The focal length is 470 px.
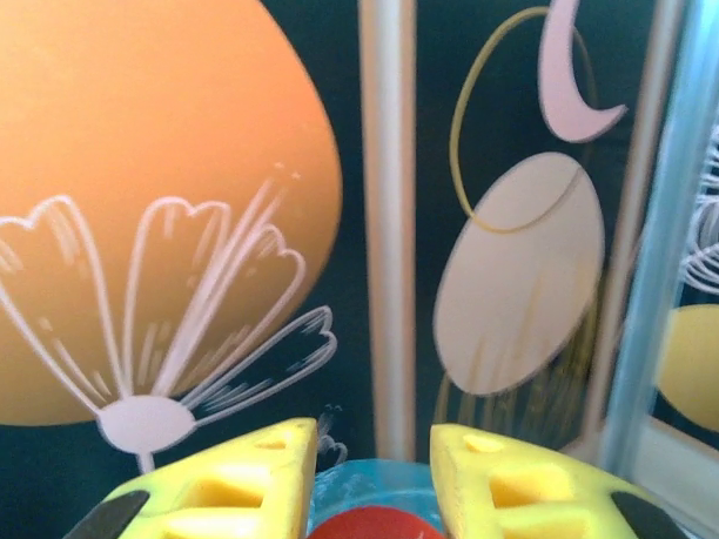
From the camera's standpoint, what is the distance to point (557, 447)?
626mm

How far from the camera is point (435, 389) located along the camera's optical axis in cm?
43.6

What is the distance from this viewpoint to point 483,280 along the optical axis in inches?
16.84

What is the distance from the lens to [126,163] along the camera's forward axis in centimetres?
23.5

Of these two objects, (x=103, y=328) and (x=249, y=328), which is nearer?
(x=103, y=328)

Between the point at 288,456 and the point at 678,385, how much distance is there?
728 millimetres

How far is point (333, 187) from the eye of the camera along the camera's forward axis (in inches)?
12.10

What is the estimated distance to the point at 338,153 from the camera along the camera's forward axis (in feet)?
0.99

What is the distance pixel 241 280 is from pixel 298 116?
0.347 feet

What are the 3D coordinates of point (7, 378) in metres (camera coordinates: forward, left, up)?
(0.234, 0.179, -0.056)

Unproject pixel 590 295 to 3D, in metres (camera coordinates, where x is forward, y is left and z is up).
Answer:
(0.551, -0.275, -0.031)

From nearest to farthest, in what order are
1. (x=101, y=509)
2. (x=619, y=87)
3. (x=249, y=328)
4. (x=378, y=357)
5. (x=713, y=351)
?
(x=101, y=509) → (x=249, y=328) → (x=378, y=357) → (x=619, y=87) → (x=713, y=351)

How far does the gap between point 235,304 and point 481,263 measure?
0.748 ft

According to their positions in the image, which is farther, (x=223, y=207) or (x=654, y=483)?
(x=654, y=483)

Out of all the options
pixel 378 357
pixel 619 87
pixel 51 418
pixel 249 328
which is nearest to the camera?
pixel 51 418

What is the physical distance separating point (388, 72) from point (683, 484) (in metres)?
0.72

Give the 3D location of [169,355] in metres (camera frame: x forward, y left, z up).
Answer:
(0.279, 0.114, -0.052)

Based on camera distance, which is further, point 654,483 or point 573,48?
point 654,483

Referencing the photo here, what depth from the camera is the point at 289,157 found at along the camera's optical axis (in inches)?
11.16

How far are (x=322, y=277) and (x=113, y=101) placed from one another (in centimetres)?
16.3

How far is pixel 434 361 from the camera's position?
1.387 feet

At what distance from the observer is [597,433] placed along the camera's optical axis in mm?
686

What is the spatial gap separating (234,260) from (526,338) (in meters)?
0.35
